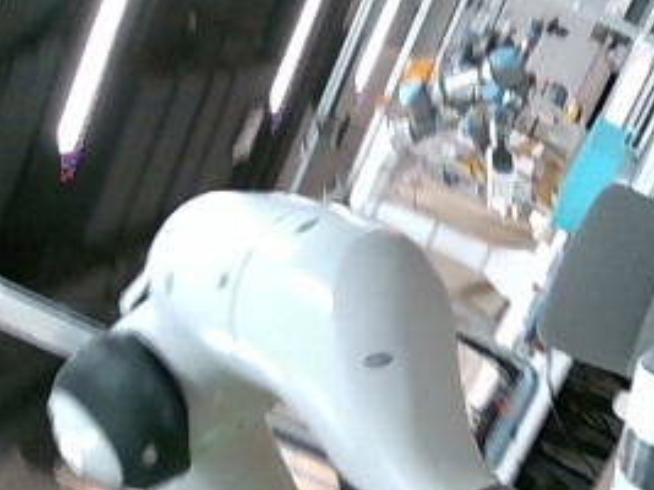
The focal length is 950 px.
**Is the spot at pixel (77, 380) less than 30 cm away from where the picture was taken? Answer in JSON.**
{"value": false}

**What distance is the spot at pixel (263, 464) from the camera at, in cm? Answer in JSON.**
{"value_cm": 68.0}

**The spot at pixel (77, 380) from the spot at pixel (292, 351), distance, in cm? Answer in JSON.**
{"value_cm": 17.7}

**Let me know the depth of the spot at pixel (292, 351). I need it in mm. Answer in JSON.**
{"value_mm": 502}

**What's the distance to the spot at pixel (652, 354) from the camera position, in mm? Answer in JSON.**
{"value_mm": 284}

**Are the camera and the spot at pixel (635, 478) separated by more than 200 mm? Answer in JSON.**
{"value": true}

